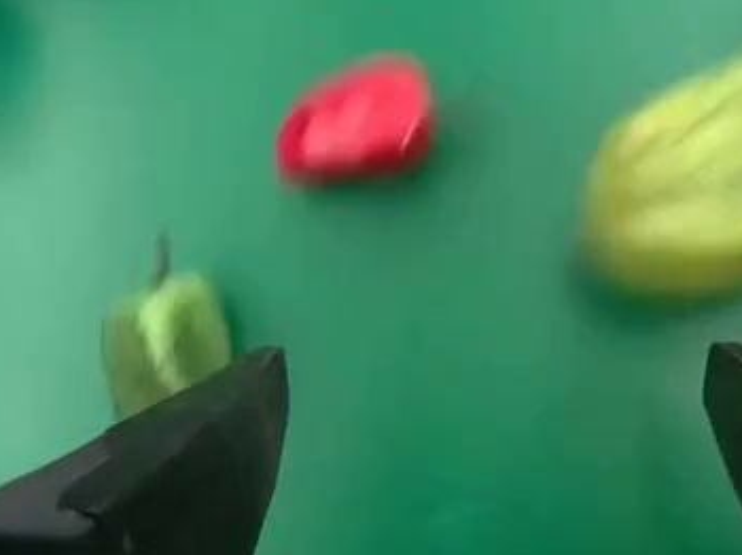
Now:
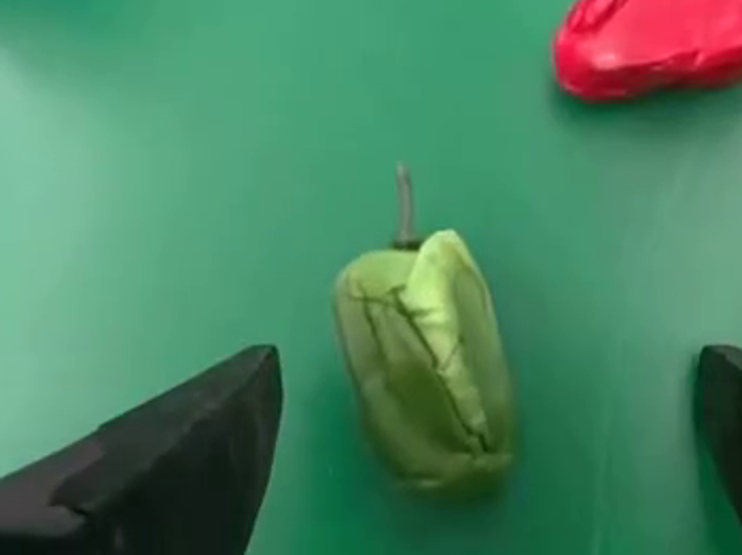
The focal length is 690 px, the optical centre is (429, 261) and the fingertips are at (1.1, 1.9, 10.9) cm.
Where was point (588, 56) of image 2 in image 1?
[298, 150]
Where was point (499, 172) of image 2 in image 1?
[248, 229]
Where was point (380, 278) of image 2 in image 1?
[133, 307]
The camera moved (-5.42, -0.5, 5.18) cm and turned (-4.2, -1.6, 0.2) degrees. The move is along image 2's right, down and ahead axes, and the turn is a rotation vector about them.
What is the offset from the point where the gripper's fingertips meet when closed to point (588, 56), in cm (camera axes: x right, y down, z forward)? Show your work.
Same point in image 1: (298, 150)
Lens distortion: small
Corrected for the turn = (298, 150) rotated by (4.2, 1.6, -0.2) degrees = (316, 99)
Parallax in x = 316 − 588 = -272 px
Pixels from centre = 316 − 429 = -113 px
Depth = (focal length × move right − pixels from centre × move ahead) ÷ parallax = (690 × (-5.42) − (-113) × 5.18) ÷ (-272) = (-3739.8 − (-585.34)) ÷ (-272) = -3154.46 ÷ (-272) = 11.6 cm
Right of the camera = (x − centre x) × depth ÷ focal length = (588 − 429) × 11.6 ÷ 690 = 2.7 cm
Down from the camera = (y − centre y) × depth ÷ focal length = (56 − 261) × 11.6 ÷ 690 = -3.4 cm
Offset = (right, down, depth) − fingertips = (2.7, -3.4, 11.6) − (1.1, 1.9, 10.9) = (1.6, -5.3, 0.7) cm
Between the fingers? no
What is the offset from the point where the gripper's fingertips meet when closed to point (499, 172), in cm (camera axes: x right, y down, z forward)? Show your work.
Same point in image 1: (248, 229)
Lens distortion: small
Corrected for the turn = (248, 229) rotated by (4.2, 1.6, -0.2) degrees = (267, 179)
Parallax in x = 267 − 499 = -232 px
Pixels from centre = 267 − 429 = -162 px
Depth = (focal length × move right − pixels from centre × move ahead) ÷ parallax = (690 × (-5.42) − (-162) × 5.18) ÷ (-232) = (-3739.8 − (-839.16)) ÷ (-232) = -2900.64 ÷ (-232) = 12.5 cm
Right of the camera = (x − centre x) × depth ÷ focal length = (499 − 429) × 12.5 ÷ 690 = 1.3 cm
Down from the camera = (y − centre y) × depth ÷ focal length = (172 − 261) × 12.5 ÷ 690 = -1.6 cm
Offset = (right, down, depth) − fingertips = (1.3, -1.6, 12.5) − (1.1, 1.9, 10.9) = (0.2, -3.5, 1.6) cm
Between the fingers? no
